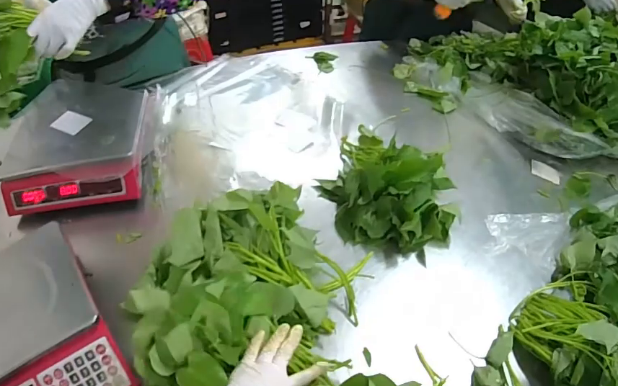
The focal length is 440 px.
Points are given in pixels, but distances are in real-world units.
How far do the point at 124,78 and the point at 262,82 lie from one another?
0.352 m

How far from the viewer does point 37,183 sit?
74.1 centimetres

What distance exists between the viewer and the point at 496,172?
97.8cm

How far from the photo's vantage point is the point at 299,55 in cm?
122.2

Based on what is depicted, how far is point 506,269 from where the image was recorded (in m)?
0.750

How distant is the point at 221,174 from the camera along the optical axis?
87.3 cm

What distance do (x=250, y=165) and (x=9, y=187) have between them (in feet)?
1.629

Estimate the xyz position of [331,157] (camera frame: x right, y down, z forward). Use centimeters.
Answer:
(4.6, -7.4, 92.0)

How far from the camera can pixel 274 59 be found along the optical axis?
3.970ft

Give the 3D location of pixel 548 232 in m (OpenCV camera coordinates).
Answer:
(0.493, 0.055, 0.817)

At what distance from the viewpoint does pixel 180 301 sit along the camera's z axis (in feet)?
1.769

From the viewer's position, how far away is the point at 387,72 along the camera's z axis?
117.2cm

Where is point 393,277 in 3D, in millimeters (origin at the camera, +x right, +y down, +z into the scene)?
(143, 140, 733)

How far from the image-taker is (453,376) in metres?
0.606

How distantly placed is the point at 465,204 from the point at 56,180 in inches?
31.70
